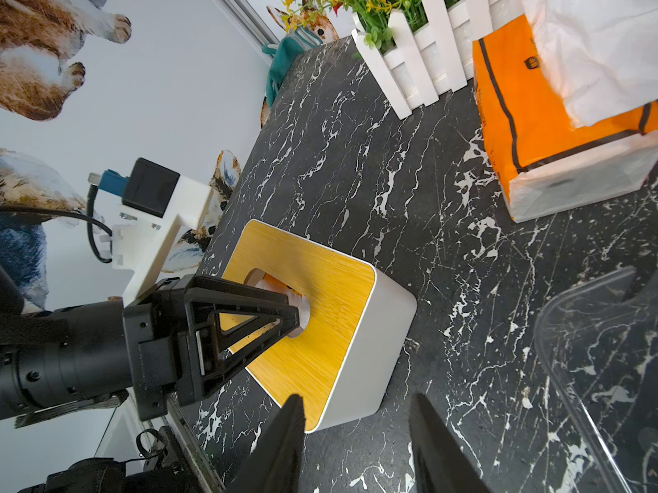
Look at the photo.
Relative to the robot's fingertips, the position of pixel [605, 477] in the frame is lower.
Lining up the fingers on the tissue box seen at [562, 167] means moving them 14.0 centimetres to the right and 5.1 centimetres up.
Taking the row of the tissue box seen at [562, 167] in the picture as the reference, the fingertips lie below it.
